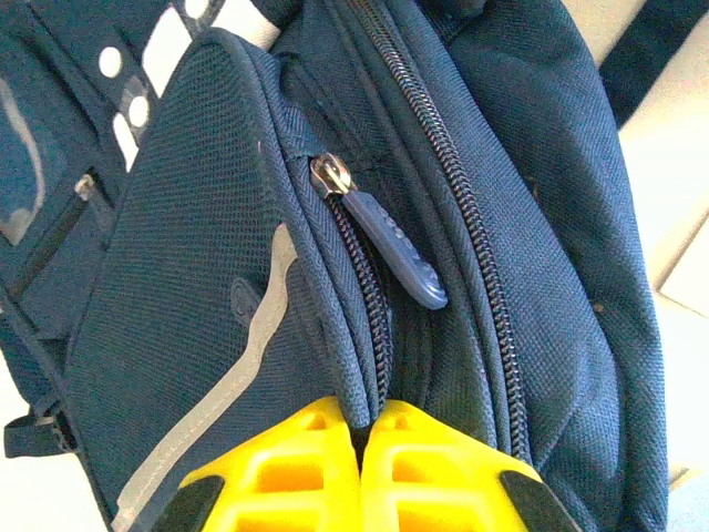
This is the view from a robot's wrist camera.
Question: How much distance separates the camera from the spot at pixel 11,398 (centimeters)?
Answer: About 33.7 cm.

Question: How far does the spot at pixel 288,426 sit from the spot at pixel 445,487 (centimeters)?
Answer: Somewhere around 3.1 cm.

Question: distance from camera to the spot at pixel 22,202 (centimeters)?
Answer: Maybe 27.3 cm.

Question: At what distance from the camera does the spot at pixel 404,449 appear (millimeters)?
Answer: 71 mm, roughly.

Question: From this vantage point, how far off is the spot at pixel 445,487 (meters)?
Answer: Its depth is about 0.061 m.

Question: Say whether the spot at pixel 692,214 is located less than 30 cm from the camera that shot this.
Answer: yes

